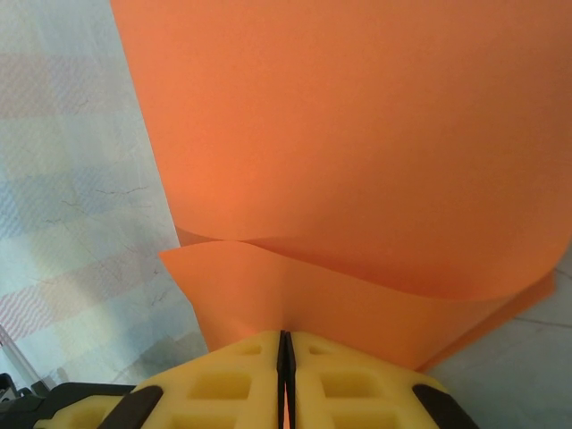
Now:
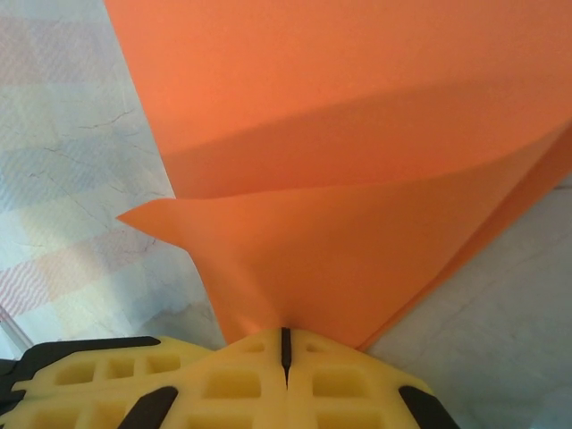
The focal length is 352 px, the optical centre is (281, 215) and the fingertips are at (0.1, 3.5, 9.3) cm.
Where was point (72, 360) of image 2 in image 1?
[88, 403]
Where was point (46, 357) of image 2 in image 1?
[66, 397]
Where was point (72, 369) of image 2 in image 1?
[88, 413]
